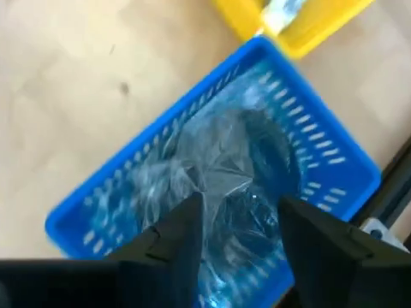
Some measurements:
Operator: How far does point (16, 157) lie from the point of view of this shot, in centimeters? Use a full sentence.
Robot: Point (16, 157) lies at roughly 18.6 cm from the camera.
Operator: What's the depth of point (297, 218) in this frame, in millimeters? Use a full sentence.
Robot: The estimated depth of point (297, 218) from the camera is 86 mm.
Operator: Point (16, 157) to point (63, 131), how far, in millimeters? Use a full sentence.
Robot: Point (16, 157) and point (63, 131) are 33 mm apart.
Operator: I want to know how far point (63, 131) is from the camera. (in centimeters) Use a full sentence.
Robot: Point (63, 131) lies at roughly 19.3 cm from the camera.
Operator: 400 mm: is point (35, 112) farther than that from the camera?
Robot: Nope
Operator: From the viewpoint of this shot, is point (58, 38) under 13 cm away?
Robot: Nope
